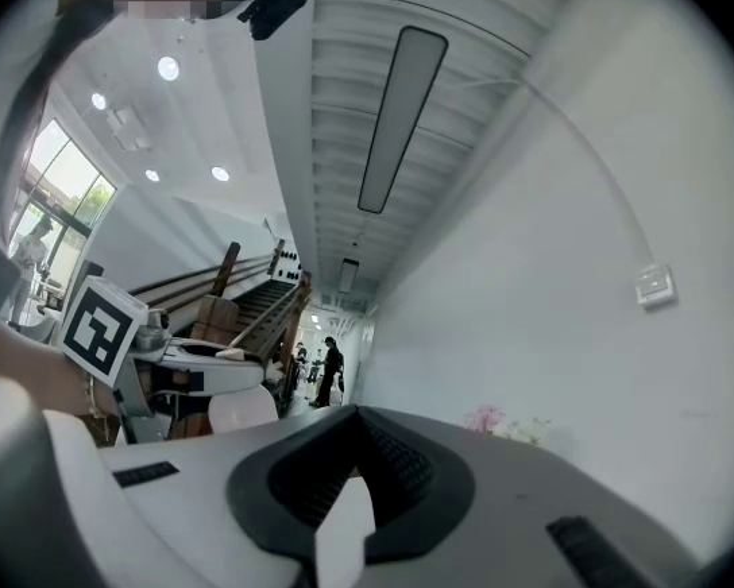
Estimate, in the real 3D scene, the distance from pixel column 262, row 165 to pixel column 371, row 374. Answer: 15.6 ft
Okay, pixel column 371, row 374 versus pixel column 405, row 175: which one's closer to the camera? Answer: pixel column 405, row 175
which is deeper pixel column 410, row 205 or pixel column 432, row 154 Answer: pixel column 410, row 205
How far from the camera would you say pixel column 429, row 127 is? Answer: 3.7 ft
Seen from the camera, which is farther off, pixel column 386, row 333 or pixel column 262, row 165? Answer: pixel column 262, row 165
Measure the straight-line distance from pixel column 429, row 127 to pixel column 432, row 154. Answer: 0.7 ft
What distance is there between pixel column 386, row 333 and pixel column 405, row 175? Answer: 5.8 ft
